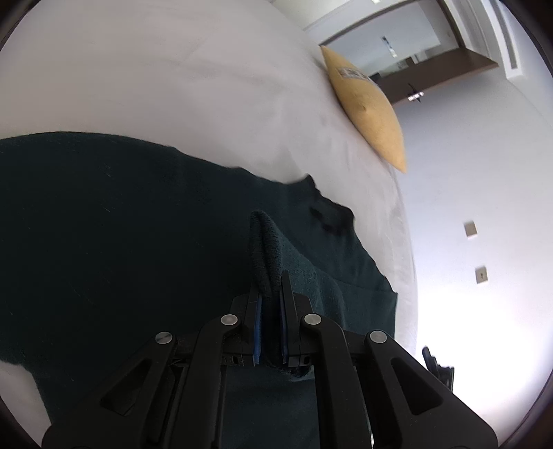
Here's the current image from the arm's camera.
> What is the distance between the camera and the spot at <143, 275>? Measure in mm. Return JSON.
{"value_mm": 114}
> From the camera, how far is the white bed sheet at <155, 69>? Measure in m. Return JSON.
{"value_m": 0.156}
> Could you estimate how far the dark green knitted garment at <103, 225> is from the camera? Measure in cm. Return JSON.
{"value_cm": 10.3}
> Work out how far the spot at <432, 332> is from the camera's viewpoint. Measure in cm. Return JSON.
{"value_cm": 117.7}
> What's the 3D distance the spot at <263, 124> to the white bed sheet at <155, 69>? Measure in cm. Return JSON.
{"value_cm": 15.2}
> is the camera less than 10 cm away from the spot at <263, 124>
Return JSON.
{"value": false}
